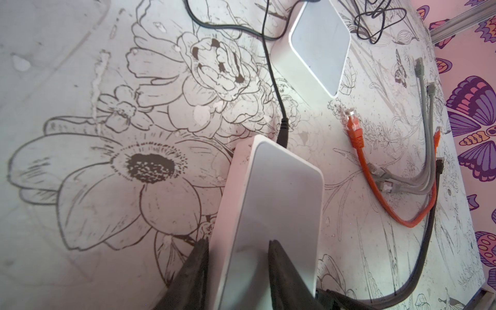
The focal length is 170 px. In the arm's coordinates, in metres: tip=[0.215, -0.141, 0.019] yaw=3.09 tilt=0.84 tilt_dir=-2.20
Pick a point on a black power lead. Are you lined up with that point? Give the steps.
Black power lead: at (281, 131)
Spot straight below the gripper: (236, 252)
Gap right in the image ~ 0.047 m
Gap up in the image ~ 0.074 m
Image right, in the arm's axes = (cos(yaw), sin(yaw)) = (cos(3.09), sin(3.09)) = (-0.999, 0.052)
Image up, in the arm's axes = (-sin(yaw), cos(yaw)) = (-0.052, -0.999)
Move = gap right * image right + gap up * image up = 0.047 * (-0.999, 0.052) + 0.074 * (-0.052, -0.999) = (-0.051, -0.071) m
New position = tip + move = (0.215, -0.141) + (-0.051, -0.071) = (0.164, -0.212) m
Length of the move = sqrt((-0.051)**2 + (-0.071)**2) = 0.087 m
Lined up (within 0.02 m)? 0.087 >= 0.02, so no
